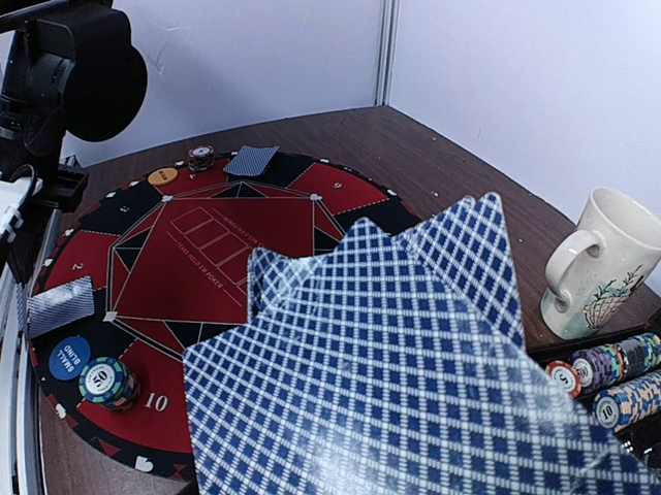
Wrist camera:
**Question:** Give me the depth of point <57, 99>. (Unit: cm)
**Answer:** Approx. 12.8 centimetres.

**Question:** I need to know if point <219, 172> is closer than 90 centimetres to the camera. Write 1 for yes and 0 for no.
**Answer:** 1

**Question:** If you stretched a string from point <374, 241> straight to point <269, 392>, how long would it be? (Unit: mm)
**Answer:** Approx. 41 millimetres.

